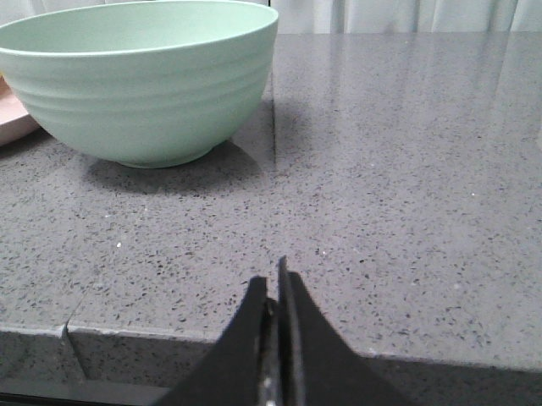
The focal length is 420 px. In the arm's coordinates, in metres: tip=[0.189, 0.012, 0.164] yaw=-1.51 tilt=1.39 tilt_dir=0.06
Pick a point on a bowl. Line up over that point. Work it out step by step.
Bowl: pixel (140, 84)
Going straight down, the gripper lands: below the picture
Error right in the picture: about -0.071 m
Error up in the picture: about 0.145 m
Picture right, in the arm's axes = (cos(yaw), sin(yaw)) = (cos(-1.51), sin(-1.51)) = (0.061, -0.998)
Picture up, in the arm's axes = (-sin(yaw), cos(yaw)) = (0.998, 0.061)
Move = error right * picture right + error up * picture up = -0.071 * (0.061, -0.998) + 0.145 * (0.998, 0.061) = (0.140, 0.080) m
Target = tip + move = (0.189, 0.012) + (0.140, 0.080) = (0.329, 0.092) m
Distance to move = sqrt(0.140^2 + 0.080^2) = 0.161 m
Lined up before the move (within 0.02 m)? 0.161 >= 0.02, so no
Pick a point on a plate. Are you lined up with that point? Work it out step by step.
Plate: pixel (18, 123)
Going straight down, the gripper lands: below the picture
Error right in the picture: about -0.198 m
Error up in the picture: about 0.224 m
Picture right, in the arm's axes = (cos(yaw), sin(yaw)) = (cos(-1.51), sin(-1.51)) = (0.061, -0.998)
Picture up, in the arm's axes = (-sin(yaw), cos(yaw)) = (0.998, 0.061)
Move = error right * picture right + error up * picture up = -0.198 * (0.061, -0.998) + 0.224 * (0.998, 0.061) = (0.211, 0.211) m
Target = tip + move = (0.189, 0.012) + (0.211, 0.211) = (0.400, 0.223) m
Distance to move = sqrt(0.211^2 + 0.211^2) = 0.298 m
Lined up (within 0.02 m)? 0.298 >= 0.02, so no
